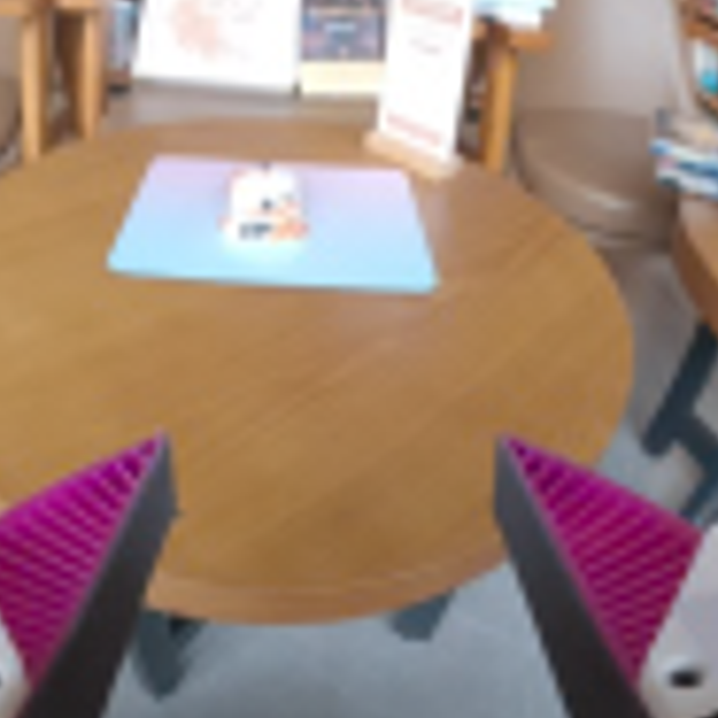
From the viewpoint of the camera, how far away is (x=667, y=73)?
4.050ft

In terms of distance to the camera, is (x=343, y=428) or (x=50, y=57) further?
(x=50, y=57)

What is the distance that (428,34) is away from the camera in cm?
62.1

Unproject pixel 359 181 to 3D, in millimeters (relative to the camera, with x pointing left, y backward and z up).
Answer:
(0, -656, 175)

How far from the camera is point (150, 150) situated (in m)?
0.667

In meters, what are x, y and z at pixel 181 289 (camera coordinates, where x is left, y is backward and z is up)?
(0.133, -0.497, 0.049)

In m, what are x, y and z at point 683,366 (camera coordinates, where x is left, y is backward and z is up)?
(-0.507, -0.983, -0.035)

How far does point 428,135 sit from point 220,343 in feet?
1.171

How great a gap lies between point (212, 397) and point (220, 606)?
0.452 ft

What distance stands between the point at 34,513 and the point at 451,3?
2.010ft

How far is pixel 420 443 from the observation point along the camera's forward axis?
41.3 centimetres

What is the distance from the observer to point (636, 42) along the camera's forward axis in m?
1.207

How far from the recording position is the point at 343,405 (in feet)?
1.409

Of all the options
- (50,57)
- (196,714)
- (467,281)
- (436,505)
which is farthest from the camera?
(50,57)

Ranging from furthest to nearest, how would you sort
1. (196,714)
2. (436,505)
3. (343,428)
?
(196,714), (343,428), (436,505)

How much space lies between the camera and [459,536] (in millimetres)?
362

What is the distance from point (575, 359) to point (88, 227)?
411mm

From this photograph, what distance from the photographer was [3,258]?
49.3 cm

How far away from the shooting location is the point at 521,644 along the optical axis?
808 millimetres

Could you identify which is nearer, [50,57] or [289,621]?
[289,621]

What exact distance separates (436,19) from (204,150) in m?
0.278

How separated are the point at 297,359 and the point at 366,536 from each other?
0.146m

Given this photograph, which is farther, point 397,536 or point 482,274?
point 482,274
